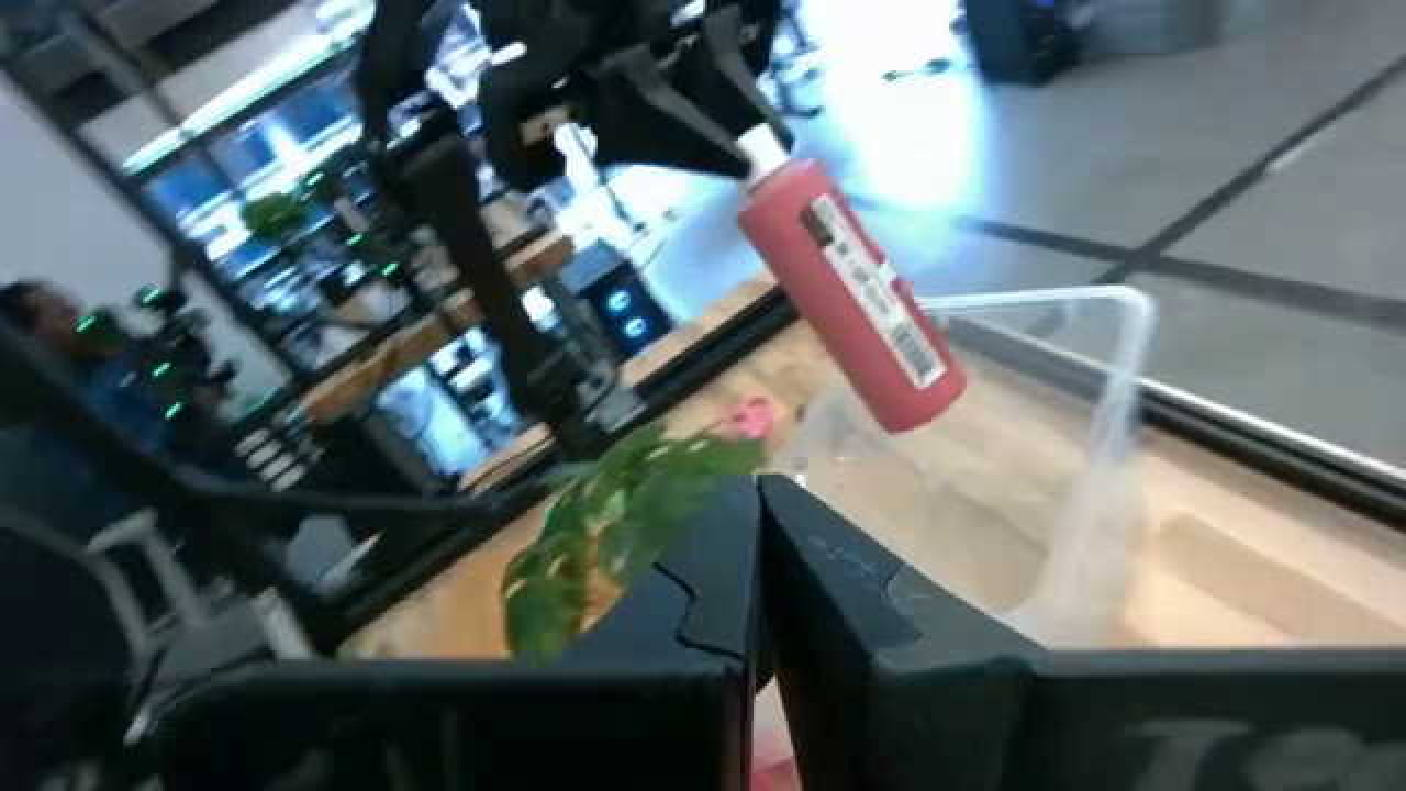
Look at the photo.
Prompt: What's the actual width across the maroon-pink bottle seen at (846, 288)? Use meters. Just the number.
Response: 0.046

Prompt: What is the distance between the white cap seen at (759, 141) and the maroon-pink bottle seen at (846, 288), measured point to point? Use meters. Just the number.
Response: 0.081

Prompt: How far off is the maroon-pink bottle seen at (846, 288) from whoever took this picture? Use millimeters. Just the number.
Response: 331

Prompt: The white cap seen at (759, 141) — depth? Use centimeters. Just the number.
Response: 33.5

